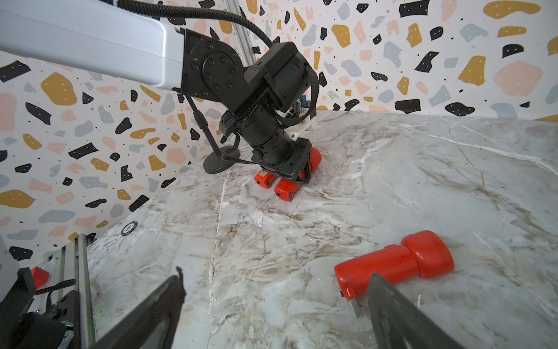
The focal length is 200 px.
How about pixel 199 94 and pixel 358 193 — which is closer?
pixel 199 94

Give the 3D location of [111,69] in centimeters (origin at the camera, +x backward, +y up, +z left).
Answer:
(-17.1, 8.5, 14.3)

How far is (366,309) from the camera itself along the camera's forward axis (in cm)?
22.5

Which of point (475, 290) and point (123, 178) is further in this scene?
point (123, 178)

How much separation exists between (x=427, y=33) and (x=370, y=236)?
417mm

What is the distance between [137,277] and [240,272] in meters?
0.215

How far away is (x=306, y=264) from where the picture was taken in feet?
0.939

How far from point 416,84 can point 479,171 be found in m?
0.253

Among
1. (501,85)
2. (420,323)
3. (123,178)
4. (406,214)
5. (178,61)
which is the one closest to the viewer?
(420,323)

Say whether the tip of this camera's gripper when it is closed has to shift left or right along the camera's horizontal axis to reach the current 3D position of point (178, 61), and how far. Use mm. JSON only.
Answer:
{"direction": "left", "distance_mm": 92}

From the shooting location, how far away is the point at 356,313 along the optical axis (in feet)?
0.717

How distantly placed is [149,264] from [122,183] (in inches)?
12.63

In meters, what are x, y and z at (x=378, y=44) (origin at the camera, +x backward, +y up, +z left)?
(-0.474, 0.290, -0.252)

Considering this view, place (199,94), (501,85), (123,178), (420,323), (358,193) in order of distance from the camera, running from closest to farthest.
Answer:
1. (420,323)
2. (199,94)
3. (358,193)
4. (501,85)
5. (123,178)

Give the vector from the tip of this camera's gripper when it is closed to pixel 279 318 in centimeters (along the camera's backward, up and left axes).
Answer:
(-15.1, -11.9, -0.5)

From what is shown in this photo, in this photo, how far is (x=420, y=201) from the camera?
0.993 feet

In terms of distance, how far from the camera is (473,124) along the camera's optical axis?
0.388 m

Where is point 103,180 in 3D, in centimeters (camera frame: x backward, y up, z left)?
(-54.9, -1.9, 48.1)

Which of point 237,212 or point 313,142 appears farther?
point 313,142

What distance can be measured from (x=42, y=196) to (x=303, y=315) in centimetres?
65.6

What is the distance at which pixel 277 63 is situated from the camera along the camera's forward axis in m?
0.247

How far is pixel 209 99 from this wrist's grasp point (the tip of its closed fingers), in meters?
0.186

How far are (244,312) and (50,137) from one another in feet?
1.942

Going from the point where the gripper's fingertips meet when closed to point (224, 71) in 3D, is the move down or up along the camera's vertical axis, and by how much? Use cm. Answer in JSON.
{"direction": "up", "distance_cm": 15.0}

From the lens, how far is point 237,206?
424 mm

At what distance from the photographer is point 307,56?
2.004 ft

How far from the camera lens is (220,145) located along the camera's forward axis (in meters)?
0.738
